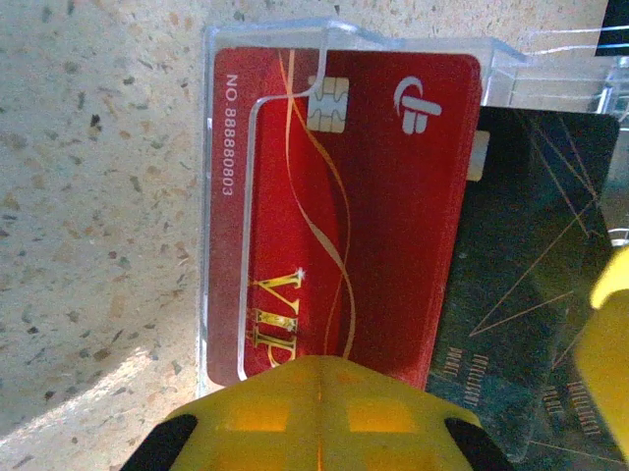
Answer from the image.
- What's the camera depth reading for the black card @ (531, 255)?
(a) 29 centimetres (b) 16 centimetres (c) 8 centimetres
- c
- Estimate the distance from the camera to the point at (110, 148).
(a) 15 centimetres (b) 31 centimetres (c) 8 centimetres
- c
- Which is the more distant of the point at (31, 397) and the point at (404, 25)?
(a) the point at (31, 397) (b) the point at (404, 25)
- b
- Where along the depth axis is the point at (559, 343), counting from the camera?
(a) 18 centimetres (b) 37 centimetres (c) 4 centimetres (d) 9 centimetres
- d
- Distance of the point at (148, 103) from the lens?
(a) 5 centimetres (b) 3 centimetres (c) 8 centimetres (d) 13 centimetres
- c
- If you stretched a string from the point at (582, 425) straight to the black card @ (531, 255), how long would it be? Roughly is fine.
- 4 centimetres
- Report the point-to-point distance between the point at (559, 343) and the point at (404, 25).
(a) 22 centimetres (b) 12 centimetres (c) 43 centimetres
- b
